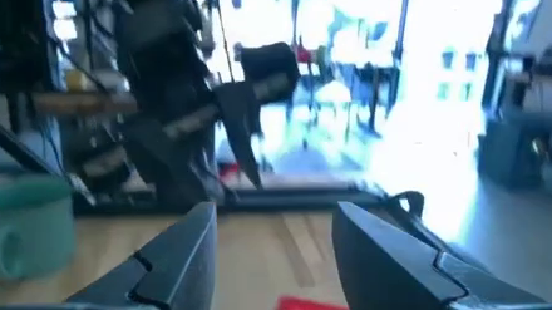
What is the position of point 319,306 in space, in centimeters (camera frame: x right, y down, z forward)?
(3.8, 13.7, 37.4)

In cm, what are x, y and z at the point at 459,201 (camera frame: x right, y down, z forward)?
(127.5, 32.4, 294.7)

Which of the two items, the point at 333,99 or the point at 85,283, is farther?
the point at 333,99

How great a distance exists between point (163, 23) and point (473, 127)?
4167mm

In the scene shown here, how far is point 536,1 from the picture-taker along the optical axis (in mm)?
3745

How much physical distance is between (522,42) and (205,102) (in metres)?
4.277

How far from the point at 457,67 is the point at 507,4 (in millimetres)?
674

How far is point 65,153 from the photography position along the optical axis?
0.890 ft

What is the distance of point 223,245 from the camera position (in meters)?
0.576

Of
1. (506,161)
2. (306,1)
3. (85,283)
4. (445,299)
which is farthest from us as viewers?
(306,1)

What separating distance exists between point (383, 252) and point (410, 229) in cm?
60.5

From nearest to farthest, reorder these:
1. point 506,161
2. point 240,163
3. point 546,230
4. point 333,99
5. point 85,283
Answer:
1. point 240,163
2. point 85,283
3. point 546,230
4. point 506,161
5. point 333,99

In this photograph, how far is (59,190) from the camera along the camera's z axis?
0.504 metres

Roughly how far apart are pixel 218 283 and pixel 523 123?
3.241m

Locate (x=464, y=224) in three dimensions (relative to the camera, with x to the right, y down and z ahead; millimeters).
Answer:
(1164, 428, 2619)

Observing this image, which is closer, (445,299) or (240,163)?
(445,299)

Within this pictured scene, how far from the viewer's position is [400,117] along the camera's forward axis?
4371 mm

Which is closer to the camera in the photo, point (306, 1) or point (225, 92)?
point (225, 92)

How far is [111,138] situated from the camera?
288mm

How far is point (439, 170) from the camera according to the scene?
357.8cm

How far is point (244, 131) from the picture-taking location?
285 mm

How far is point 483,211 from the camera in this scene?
280.4 centimetres

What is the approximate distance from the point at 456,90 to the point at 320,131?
1.368 meters
